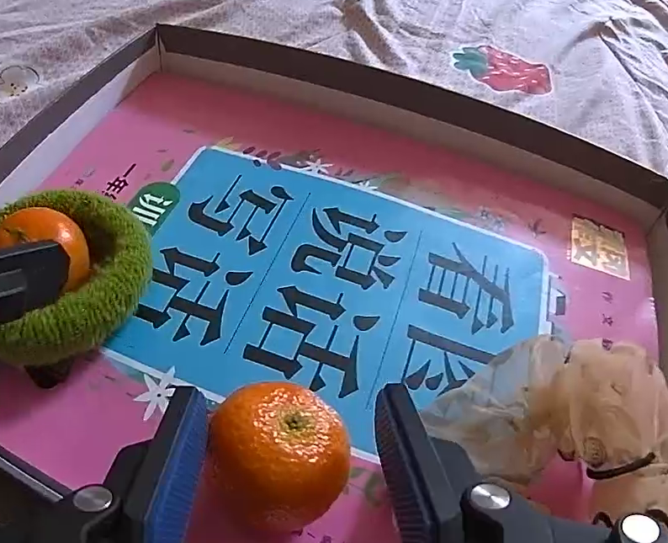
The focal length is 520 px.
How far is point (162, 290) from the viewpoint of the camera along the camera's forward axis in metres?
0.182

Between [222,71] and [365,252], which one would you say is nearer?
[365,252]

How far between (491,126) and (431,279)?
0.307 feet

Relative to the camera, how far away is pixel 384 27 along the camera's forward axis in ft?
1.073

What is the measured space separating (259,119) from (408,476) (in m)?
0.206

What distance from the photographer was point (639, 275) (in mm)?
216

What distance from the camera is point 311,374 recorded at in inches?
6.65

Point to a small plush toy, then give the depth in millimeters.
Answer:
[628, 419], 118 millimeters

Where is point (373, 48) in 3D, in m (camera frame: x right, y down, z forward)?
(0.027, -0.143, 0.310)

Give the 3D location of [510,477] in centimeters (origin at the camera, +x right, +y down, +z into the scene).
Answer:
(4.9, 5.6, 12.8)

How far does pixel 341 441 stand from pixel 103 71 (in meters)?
0.209

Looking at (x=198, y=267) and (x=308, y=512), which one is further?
(x=198, y=267)

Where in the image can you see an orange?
[47,229]

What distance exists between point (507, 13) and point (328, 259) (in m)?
0.304

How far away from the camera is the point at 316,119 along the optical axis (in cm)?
25.4

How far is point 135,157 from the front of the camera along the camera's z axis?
224 millimetres

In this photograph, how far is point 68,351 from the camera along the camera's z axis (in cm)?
15.0

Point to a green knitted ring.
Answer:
(99,300)

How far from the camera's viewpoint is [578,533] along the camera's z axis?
7.0 centimetres

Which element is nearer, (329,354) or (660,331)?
(329,354)
